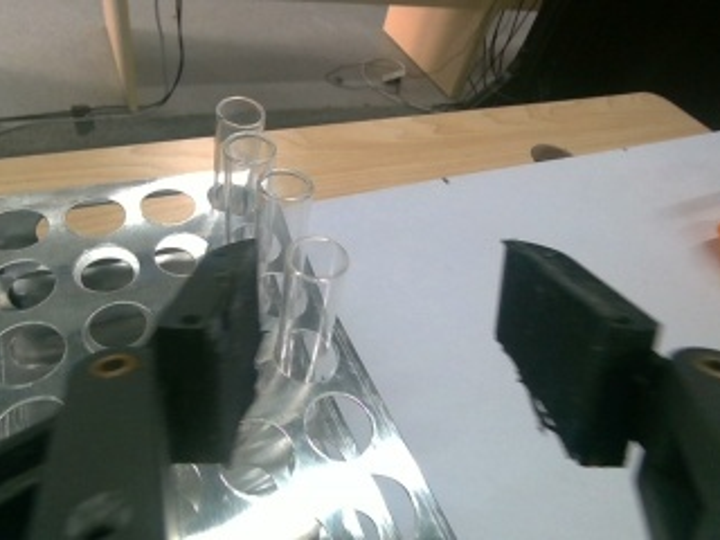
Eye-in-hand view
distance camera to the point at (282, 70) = 1765 mm.
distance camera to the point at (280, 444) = 123 mm.
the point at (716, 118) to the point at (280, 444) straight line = 1345 mm.
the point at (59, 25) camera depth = 1662 mm.
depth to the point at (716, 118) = 1126 mm.
